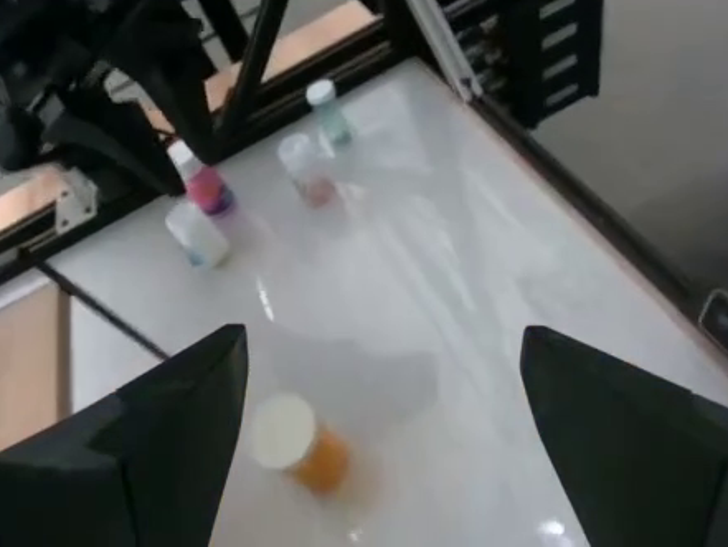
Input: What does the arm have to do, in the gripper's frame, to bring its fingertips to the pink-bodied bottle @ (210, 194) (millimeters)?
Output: The gripper should go 135 mm to the left, 66 mm down and 409 mm forward.
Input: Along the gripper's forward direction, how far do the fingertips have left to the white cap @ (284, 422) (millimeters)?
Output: About 167 mm.
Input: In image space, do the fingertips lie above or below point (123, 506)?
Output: In the picture, the fingertips are above point (123, 506).
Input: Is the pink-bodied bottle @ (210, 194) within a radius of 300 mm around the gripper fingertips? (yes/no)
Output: No.
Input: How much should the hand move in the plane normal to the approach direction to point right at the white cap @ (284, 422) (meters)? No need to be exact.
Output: Aligning the claw with the white cap @ (284, 422) in the end effector's frame takes 0.04 m to the left and 0.15 m down.
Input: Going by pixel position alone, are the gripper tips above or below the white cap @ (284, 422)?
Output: The gripper tips appear above the white cap @ (284, 422) in the frame.
